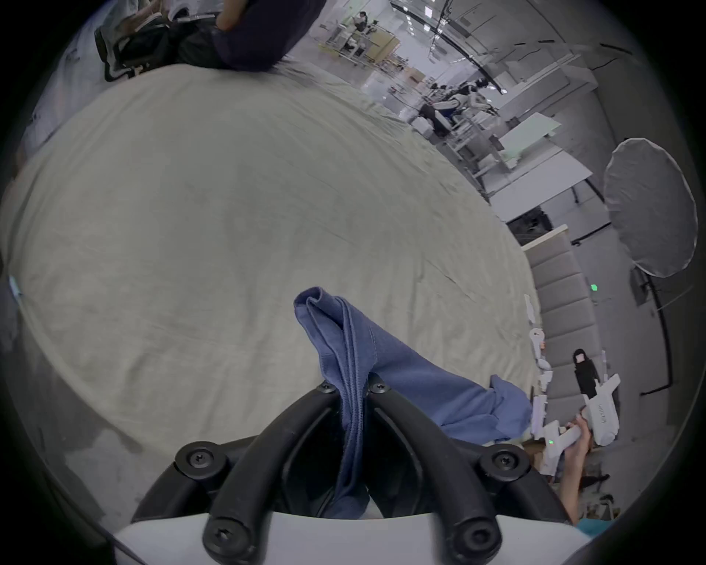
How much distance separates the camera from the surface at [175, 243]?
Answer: The surface at [175, 243] sits about 159 millimeters away.
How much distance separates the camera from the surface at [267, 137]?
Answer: The surface at [267, 137] sits about 273 millimeters away.
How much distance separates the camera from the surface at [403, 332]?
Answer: The surface at [403, 332] sits about 280 millimeters away.
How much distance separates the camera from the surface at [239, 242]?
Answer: The surface at [239, 242] sits about 199 millimeters away.
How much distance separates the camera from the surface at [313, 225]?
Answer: The surface at [313, 225] sits about 260 millimeters away.
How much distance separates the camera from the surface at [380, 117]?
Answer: The surface at [380, 117] sits about 567 millimeters away.
